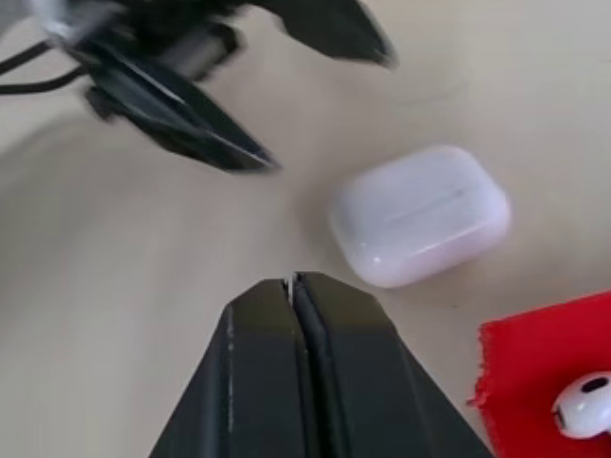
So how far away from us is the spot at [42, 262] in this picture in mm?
293 mm

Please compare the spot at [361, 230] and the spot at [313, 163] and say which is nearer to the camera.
The spot at [361, 230]

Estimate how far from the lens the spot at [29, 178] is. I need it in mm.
330 mm

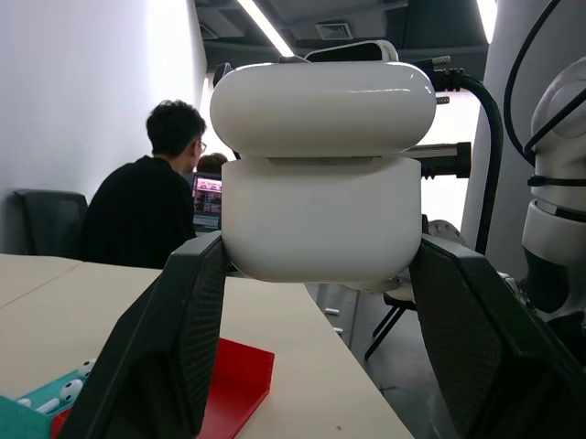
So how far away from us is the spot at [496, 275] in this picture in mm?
69 mm

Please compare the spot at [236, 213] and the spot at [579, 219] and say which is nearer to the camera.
The spot at [236, 213]

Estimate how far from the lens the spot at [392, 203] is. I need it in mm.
85 mm

